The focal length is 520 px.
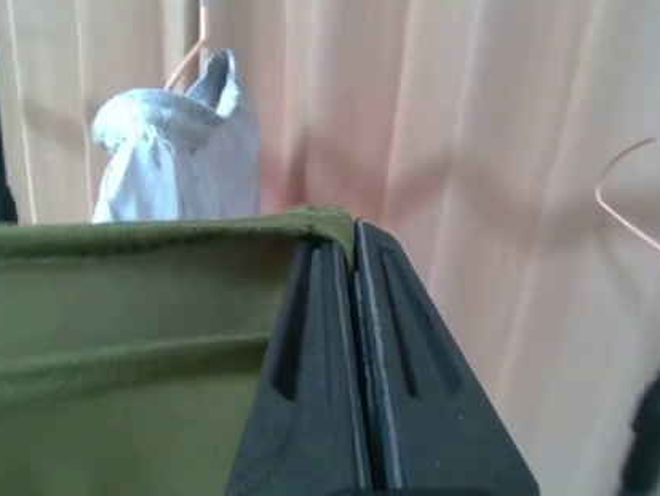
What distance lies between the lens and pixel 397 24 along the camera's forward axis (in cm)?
54.2

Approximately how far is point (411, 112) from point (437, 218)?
0.399 feet

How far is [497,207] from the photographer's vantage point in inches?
22.56

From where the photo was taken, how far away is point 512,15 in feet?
1.66

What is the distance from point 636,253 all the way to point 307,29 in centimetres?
42.1

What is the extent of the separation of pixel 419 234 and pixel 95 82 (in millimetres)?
458

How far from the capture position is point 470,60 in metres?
0.53

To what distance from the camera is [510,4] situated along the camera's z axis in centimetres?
50.3

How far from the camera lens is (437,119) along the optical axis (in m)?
0.56

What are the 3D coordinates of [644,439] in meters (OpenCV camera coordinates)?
(0.225, 0.137, 0.373)

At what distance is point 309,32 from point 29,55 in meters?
0.41

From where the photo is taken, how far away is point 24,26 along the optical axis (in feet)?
2.22

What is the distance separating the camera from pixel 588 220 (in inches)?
21.51

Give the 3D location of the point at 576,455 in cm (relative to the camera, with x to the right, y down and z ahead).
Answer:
(30.9, 26.1, 65.3)

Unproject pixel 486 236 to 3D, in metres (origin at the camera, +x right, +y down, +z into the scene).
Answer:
(0.175, -0.013, 0.589)

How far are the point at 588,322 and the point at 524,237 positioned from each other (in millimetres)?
121

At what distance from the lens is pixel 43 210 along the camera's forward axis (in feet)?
2.65

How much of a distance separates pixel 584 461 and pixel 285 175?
51.8cm
